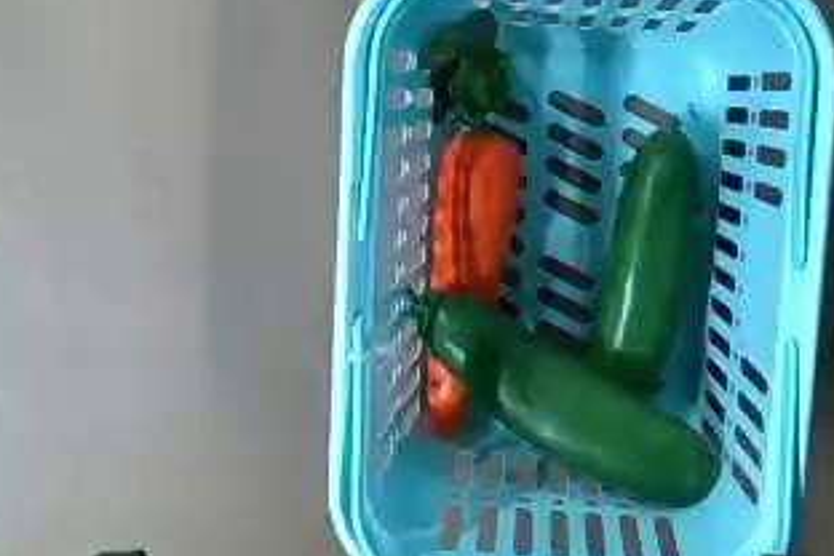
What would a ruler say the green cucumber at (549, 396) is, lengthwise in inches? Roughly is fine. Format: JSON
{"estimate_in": 7}
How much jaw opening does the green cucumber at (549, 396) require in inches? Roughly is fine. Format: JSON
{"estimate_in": 2}
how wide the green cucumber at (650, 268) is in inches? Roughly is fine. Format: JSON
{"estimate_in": 2}
